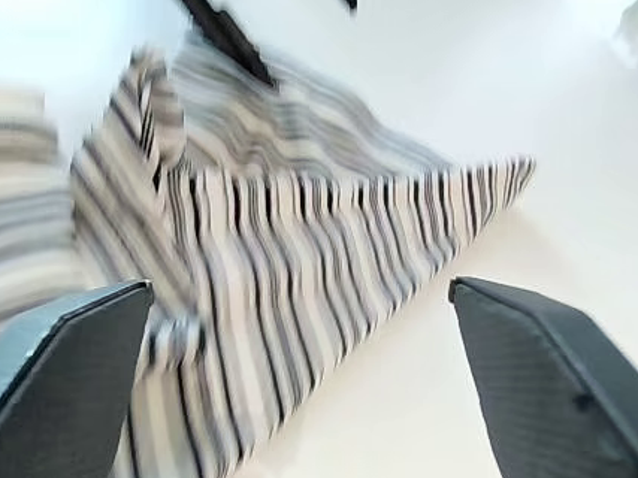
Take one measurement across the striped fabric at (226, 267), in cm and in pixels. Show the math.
Real size ≈ 16.5 cm
Edges: (95, 132), (329, 373)
Size in the image = √((329 − 95)² + (373 − 132)²) = 336 px
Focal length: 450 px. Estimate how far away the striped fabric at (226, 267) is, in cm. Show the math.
Depth = focal length × real size / size in the image = 450 × 16.5 / 336 = 22.1 cm
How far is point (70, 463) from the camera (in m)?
0.071
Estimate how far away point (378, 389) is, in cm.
21.7
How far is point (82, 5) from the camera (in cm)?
29.0
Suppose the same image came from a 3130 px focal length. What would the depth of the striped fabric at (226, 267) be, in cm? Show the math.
Depth = focal length × real size / size in the image = 3130 × 16.5 / 336 = 153.7 cm
